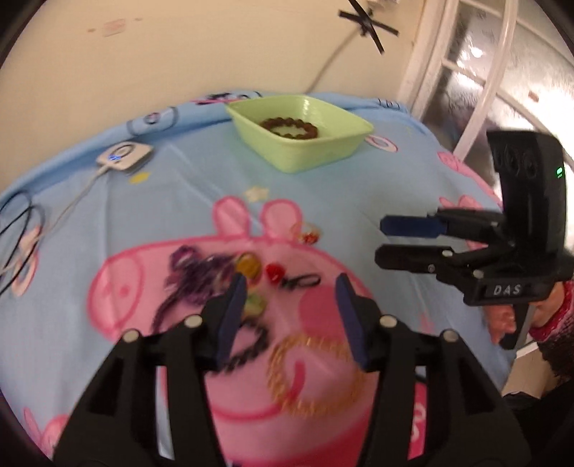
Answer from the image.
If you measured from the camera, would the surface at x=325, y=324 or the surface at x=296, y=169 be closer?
The surface at x=325, y=324
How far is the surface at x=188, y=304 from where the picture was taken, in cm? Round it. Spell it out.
Fifteen centimetres
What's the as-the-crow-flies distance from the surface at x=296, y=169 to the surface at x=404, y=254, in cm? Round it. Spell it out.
Seventeen centimetres
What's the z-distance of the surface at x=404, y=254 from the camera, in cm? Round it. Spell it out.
Thirteen centimetres
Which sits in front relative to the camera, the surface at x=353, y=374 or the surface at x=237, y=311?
The surface at x=237, y=311
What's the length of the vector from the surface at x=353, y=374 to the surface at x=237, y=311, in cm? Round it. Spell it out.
Ten centimetres
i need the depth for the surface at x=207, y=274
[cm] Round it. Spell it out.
Sixteen centimetres
